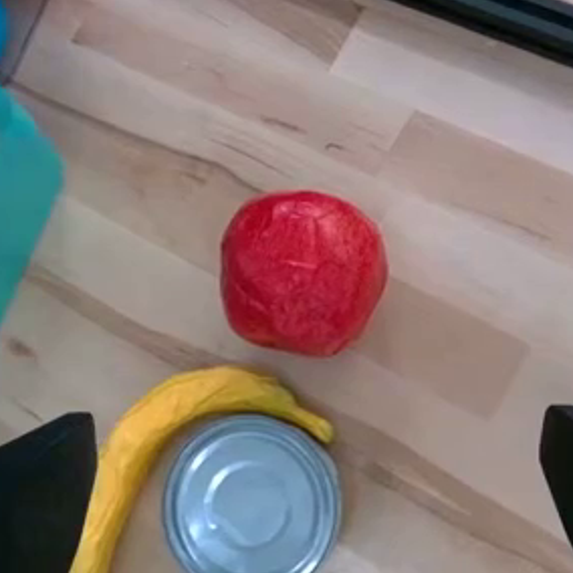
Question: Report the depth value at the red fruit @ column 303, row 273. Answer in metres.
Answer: 0.276m

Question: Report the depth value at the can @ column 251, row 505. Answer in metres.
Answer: 0.311m

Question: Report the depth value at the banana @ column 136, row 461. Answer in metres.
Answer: 0.325m

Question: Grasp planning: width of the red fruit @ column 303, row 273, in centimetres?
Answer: 7.4cm

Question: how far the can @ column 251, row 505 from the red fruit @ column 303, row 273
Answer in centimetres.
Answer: 11.4cm

